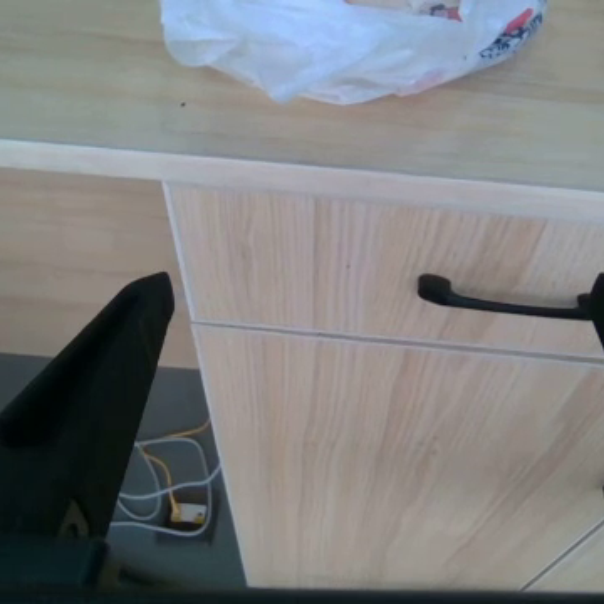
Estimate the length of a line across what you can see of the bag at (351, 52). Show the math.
Real size ≈ 20.5 cm
Edges: (170, 52), (515, 52)
Size in pixels = 515 − 170 = 345 px
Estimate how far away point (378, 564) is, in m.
0.787
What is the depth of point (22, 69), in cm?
33.3
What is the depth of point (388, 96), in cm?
34.2
